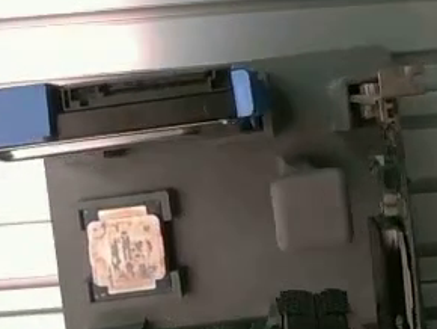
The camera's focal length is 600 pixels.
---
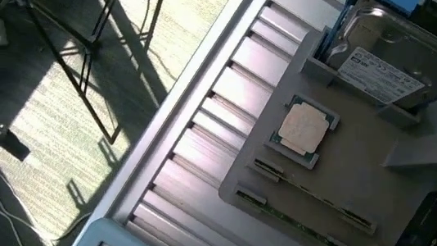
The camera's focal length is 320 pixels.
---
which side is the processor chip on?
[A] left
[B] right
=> [B]
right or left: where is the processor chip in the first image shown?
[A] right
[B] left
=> [B]
